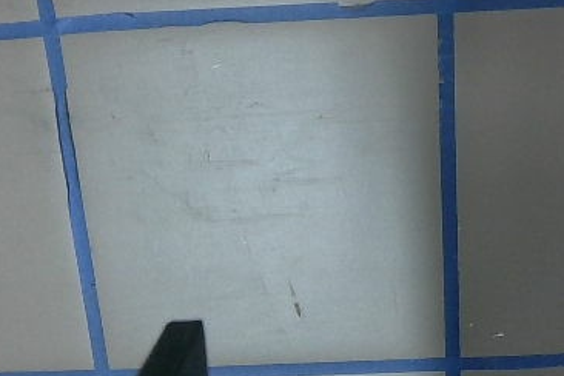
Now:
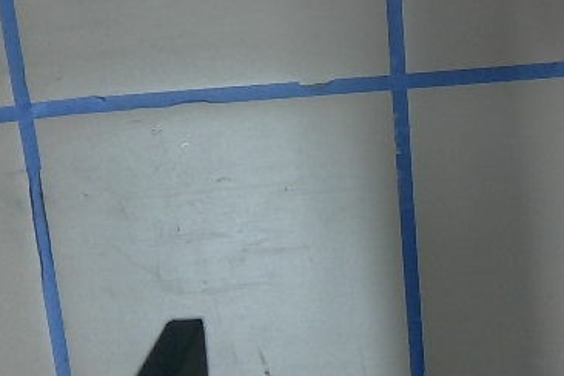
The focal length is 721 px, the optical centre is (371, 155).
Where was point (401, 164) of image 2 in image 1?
[443, 93]
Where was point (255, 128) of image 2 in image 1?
[290, 51]
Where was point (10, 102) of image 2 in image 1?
[34, 16]
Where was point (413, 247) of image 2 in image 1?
[453, 182]
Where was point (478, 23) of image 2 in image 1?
out of view
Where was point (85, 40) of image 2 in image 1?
out of view
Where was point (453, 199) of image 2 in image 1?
[498, 133]
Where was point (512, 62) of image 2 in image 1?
out of view
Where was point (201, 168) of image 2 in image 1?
[232, 92]
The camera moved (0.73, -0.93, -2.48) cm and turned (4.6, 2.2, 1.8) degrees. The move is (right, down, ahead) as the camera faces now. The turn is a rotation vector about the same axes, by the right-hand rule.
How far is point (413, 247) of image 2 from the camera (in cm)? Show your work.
Match in image 1: (453, 182)
Lens distortion: small
Without the rotation = (453, 182) rotated by (-4.6, -2.2, -1.8) degrees = (427, 238)
Parallax in x = 427 − 413 = 14 px
Pixels from centre = 427 − 371 = 56 px
Depth = (focal length × move right − pixels from centre × move ahead) / parallax = (721 × 0.73 − 56 × (-2.48)) / 14 = (526.33 − (-138.88)) / 14 = 665.21 / 14 = 47.5 cm
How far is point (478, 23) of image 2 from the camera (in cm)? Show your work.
Match in image 1: out of view, so can't triangulate
Estimated depth ≈ 45.6 cm
